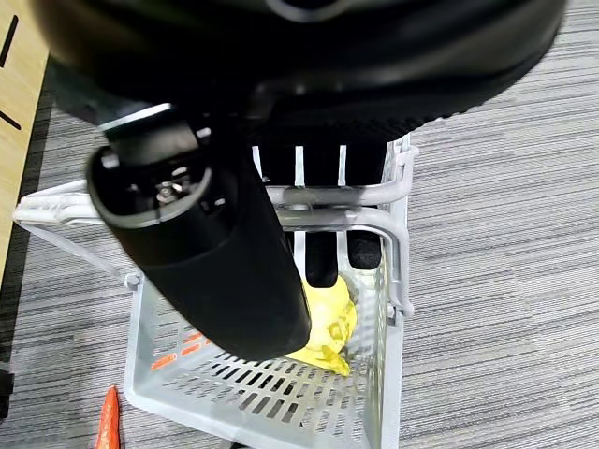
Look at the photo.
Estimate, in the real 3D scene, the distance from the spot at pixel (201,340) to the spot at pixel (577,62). Roughly 134.4 centimetres in a straight line.
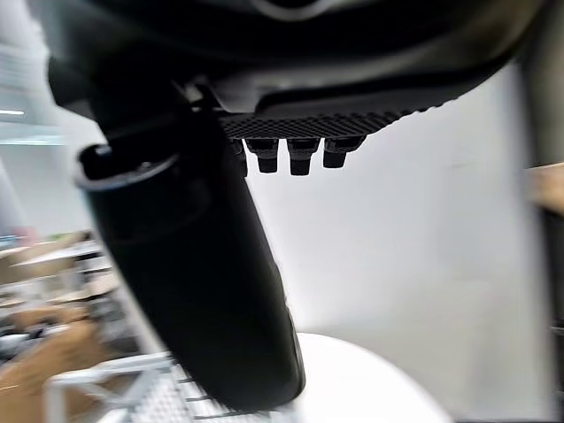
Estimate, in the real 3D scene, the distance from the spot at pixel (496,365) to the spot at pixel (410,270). Roughly 34.7 centimetres in a straight line.
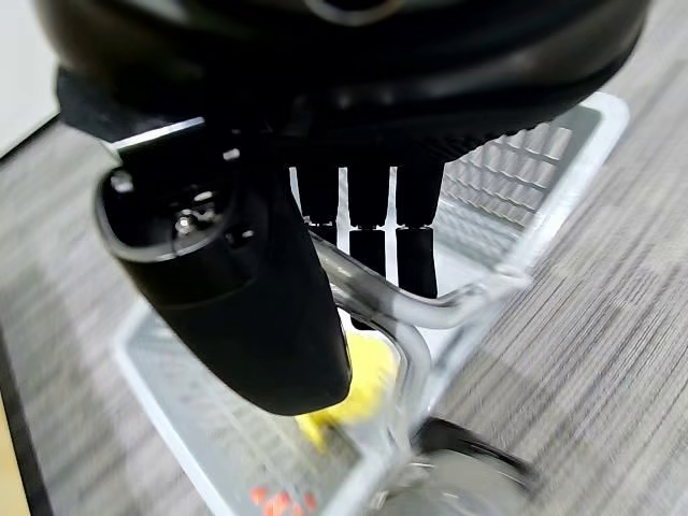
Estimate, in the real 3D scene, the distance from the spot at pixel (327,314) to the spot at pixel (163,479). Roughly 81.1 centimetres in a straight line.
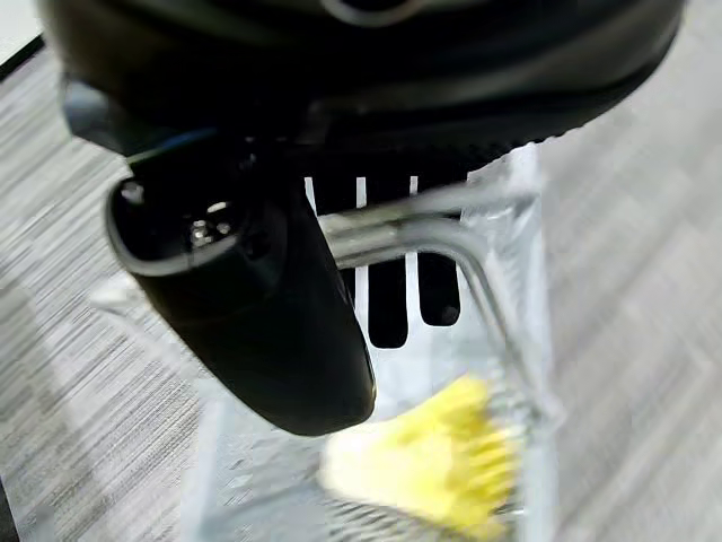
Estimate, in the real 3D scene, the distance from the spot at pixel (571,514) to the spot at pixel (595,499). Roughly 4.1 centimetres in a straight line.
